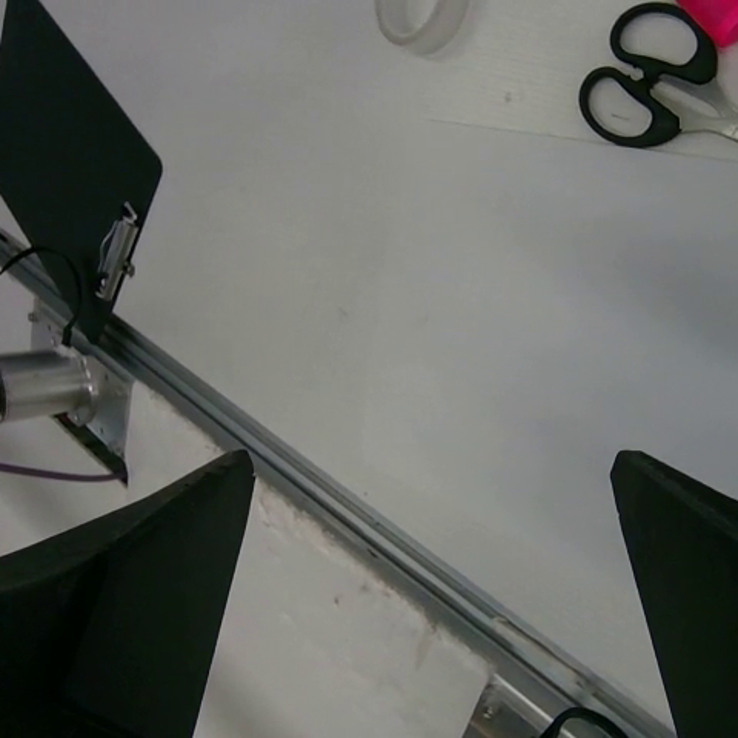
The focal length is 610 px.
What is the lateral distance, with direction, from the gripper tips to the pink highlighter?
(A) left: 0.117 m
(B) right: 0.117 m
(B) right: 0.117 m
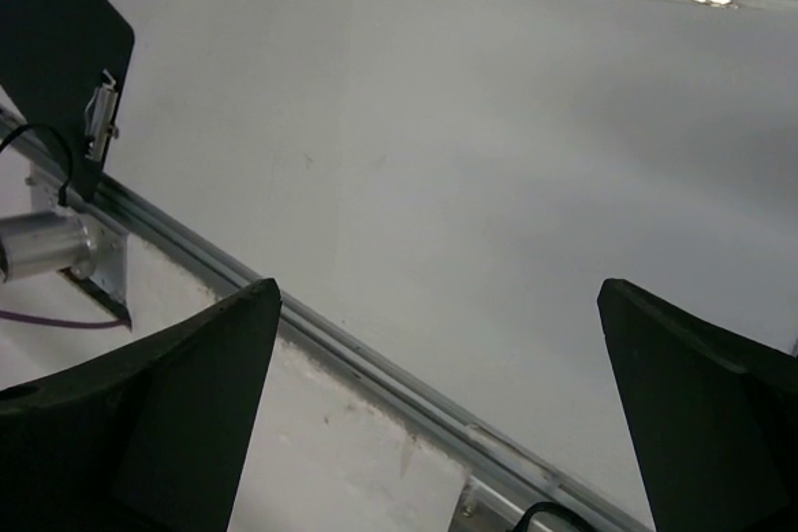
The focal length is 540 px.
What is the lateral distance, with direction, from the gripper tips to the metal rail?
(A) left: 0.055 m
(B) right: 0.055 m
(B) right: 0.055 m
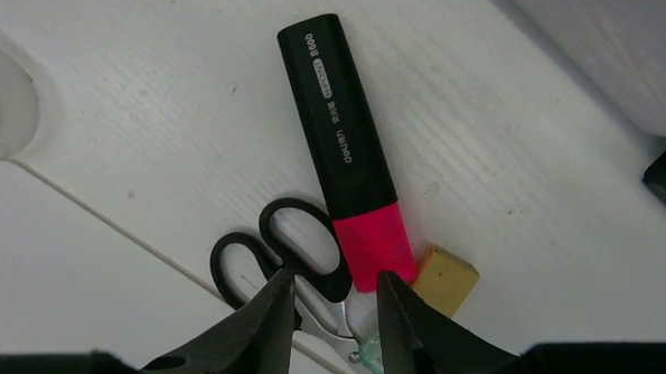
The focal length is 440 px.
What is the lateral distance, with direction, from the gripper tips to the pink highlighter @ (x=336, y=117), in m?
right: 0.001 m
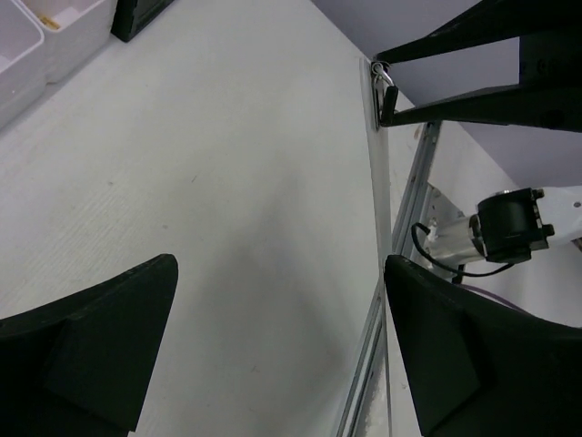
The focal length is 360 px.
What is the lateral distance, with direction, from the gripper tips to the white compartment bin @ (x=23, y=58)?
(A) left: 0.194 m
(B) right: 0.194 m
(A) left: 0.194 m
